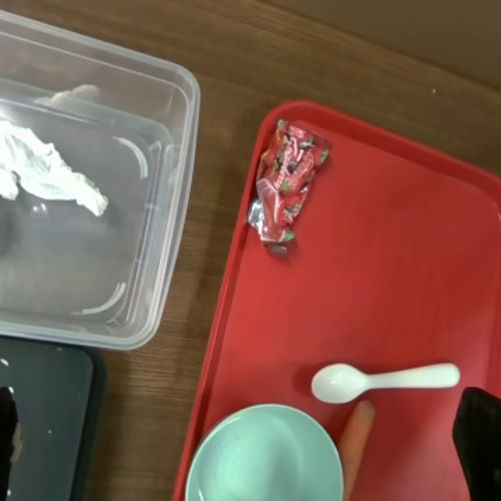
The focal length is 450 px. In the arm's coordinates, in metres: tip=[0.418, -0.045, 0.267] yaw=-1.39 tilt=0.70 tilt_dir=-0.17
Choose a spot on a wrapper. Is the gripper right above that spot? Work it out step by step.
Wrapper: pixel (290, 188)
Going straight down, the gripper lands at: (141, 357)
Gap right in the image ≈ 0.121 m
Gap up in the image ≈ 0.147 m
Image right, in the arm's axes = (cos(yaw), sin(yaw)) = (cos(-1.39), sin(-1.39)) = (0.180, -0.984)
Image up, in the arm's axes = (-sin(yaw), cos(yaw)) = (0.984, 0.180)
Move = gap right × image right + gap up × image up = 0.121 × (0.180, -0.984) + 0.147 × (0.984, 0.180) = (0.166, -0.093) m
Goal = tip + move = (0.418, -0.045) + (0.166, -0.093) = (0.584, -0.138) m
Distance to move = √(0.166² + (-0.093)²) = 0.190 m
Lined up (within 0.02 m)? 0.190 ≥ 0.02, so no
